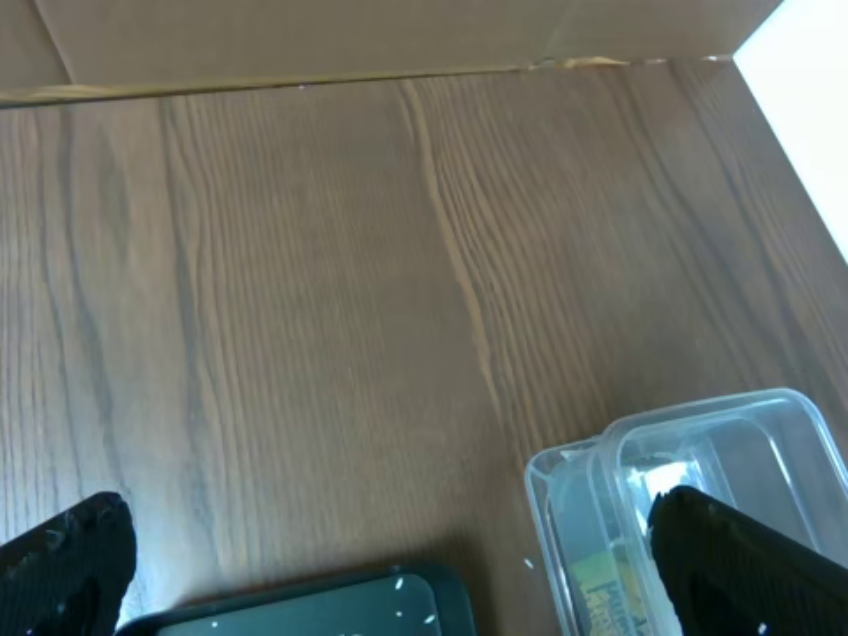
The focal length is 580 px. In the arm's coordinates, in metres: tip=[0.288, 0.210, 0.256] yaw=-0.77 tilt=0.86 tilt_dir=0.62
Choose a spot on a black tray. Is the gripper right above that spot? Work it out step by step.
Black tray: pixel (315, 608)
Where the gripper would land: (296, 543)
Gap right in the image ~ 0.013 m
Gap up in the image ~ -0.035 m
Image right, in the arm's axes = (cos(yaw), sin(yaw)) = (cos(-0.77), sin(-0.77)) = (0.718, -0.696)
Image up, in the arm's axes = (-sin(yaw), cos(yaw)) = (0.696, 0.718)
Move = gap right * image right + gap up * image up = 0.013 * (0.718, -0.696) + (-0.035) * (0.696, 0.718) = (-0.015, -0.034) m
New position = tip + move = (0.288, 0.210) + (-0.015, -0.034) = (0.273, 0.176) m
Distance to move = sqrt((-0.015)**2 + (-0.034)**2) = 0.037 m
Lined up (within 0.02 m)? 0.037 >= 0.02, so no
